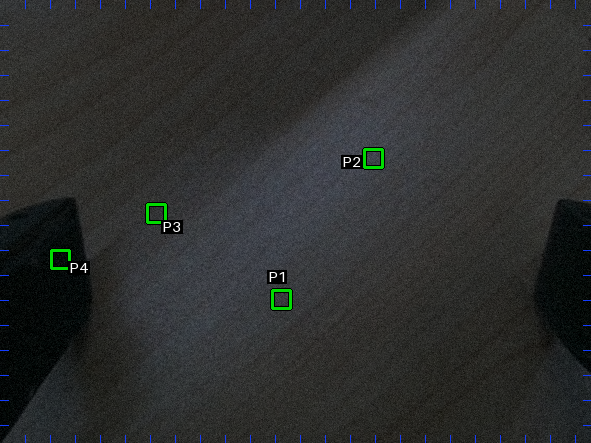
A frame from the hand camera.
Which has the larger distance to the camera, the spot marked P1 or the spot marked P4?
the spot marked P1
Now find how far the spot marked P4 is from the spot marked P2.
Just about 7.2 cm.
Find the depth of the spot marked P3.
10.5 cm or so.
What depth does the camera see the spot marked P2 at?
The spot marked P2 sits about 11.2 cm away.
